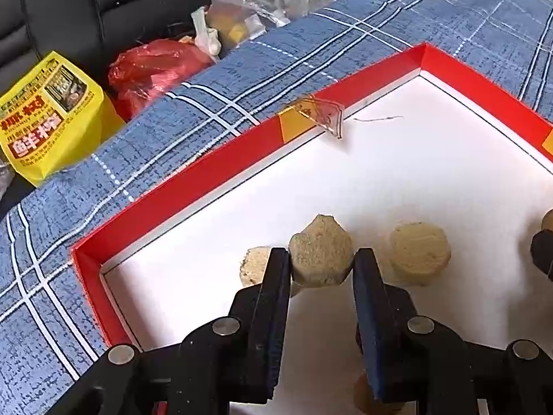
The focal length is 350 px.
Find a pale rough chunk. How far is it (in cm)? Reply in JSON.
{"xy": [323, 248], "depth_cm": 11.7}
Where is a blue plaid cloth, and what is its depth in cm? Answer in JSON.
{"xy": [510, 22], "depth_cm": 33.0}
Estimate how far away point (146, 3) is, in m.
0.760
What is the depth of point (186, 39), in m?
0.726
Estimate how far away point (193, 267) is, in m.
0.153
